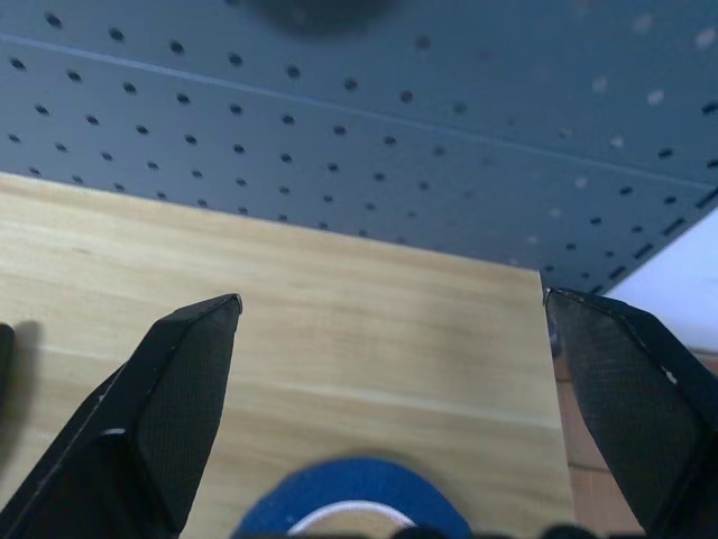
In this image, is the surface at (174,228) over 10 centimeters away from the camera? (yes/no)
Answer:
Yes.
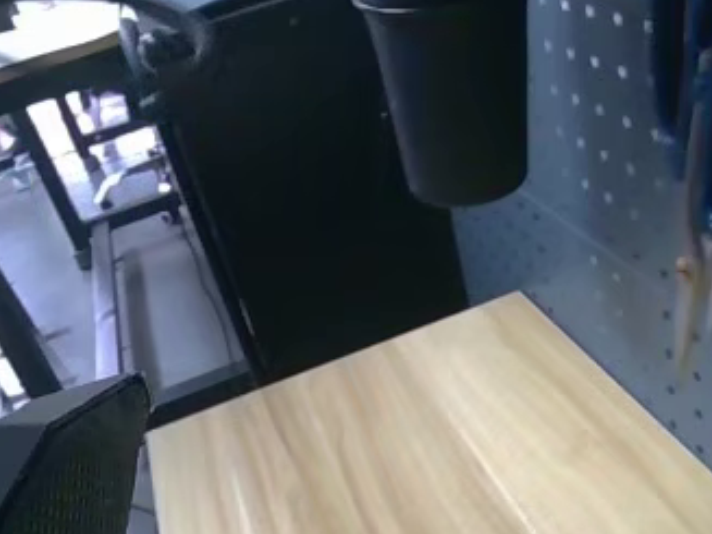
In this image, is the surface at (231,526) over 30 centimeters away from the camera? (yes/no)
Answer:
Yes.
